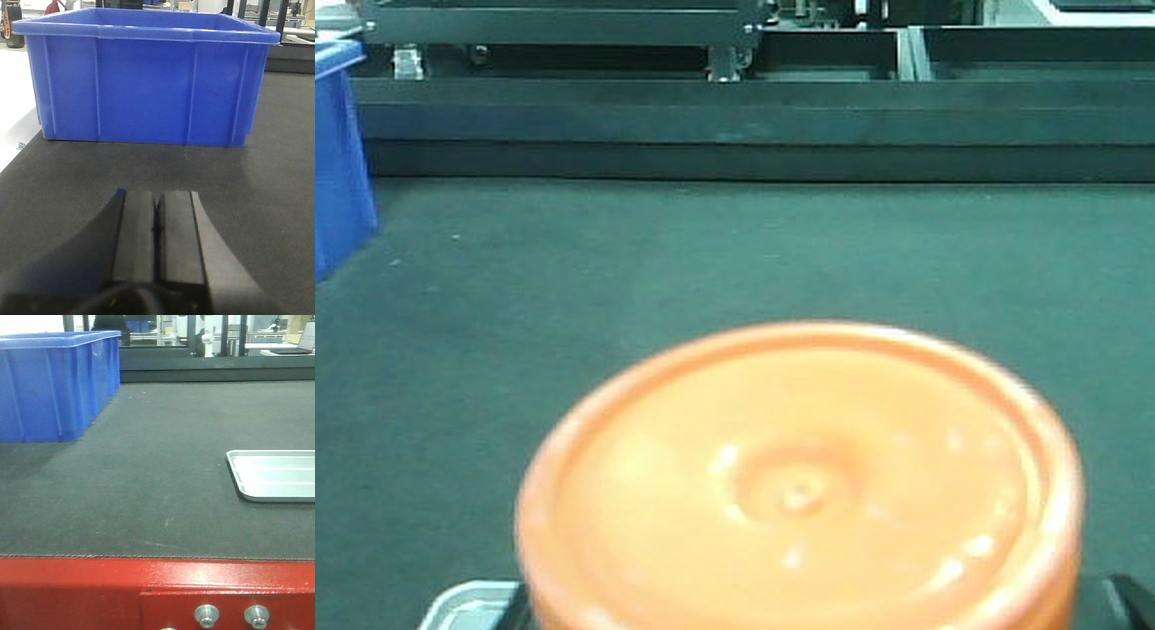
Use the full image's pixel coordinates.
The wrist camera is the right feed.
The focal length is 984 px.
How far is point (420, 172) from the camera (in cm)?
104.3
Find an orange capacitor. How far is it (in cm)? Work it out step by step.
Pixel: (803, 589)
Opposite edges: (533, 603), (1073, 603)
Size in the image = 1073 - 533 = 540 px
True size ≈ 4.1 cm
Distance = focal length * true size / size in the image = 984 * 4.1 / 540 = 7.5 cm
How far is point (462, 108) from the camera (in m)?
1.007
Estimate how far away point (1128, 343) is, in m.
0.719
